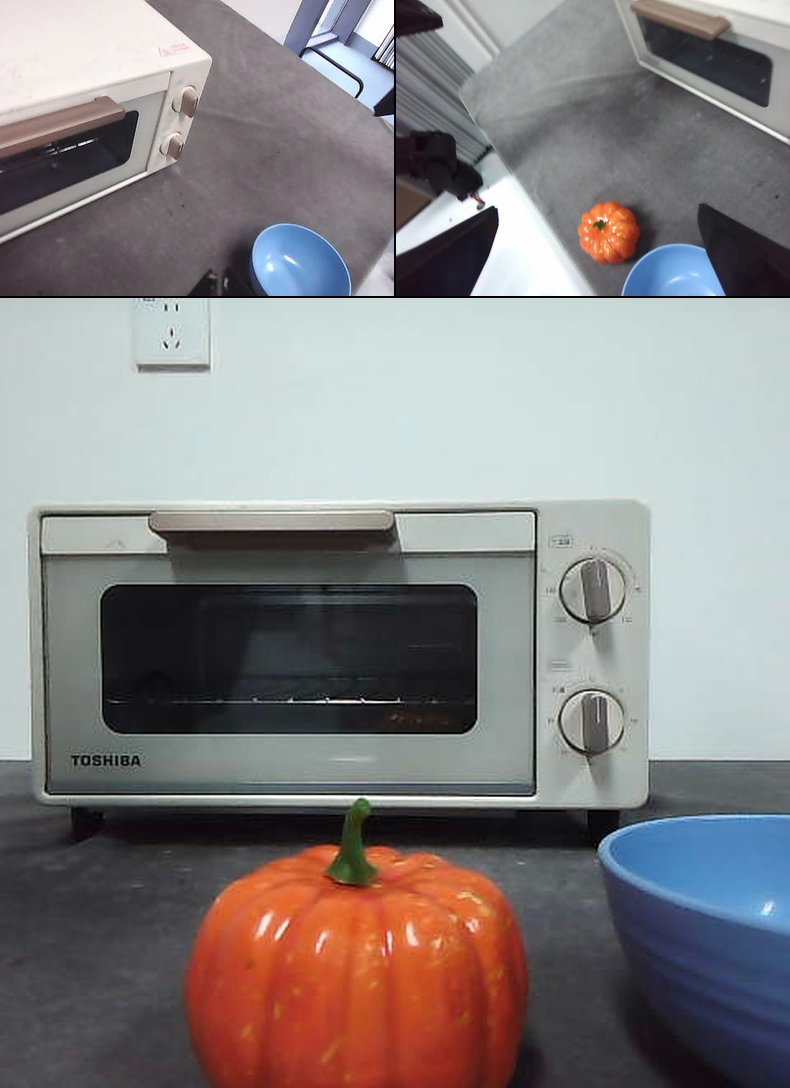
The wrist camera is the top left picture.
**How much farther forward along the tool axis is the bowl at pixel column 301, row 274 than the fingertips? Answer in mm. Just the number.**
334

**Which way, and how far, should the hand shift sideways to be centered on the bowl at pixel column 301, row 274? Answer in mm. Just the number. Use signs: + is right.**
114

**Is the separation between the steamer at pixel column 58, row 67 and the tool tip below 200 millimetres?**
No

